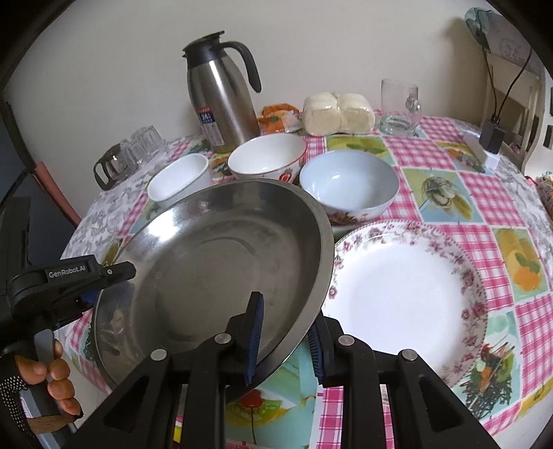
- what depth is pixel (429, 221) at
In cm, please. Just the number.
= 22.4
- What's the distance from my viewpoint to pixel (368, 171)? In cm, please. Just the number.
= 24.6
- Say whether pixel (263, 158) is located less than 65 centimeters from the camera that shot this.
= Yes.
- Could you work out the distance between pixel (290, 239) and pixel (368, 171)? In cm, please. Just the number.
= 15.8
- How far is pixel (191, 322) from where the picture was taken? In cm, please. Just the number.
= 15.2
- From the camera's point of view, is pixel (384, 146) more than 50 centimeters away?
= No.
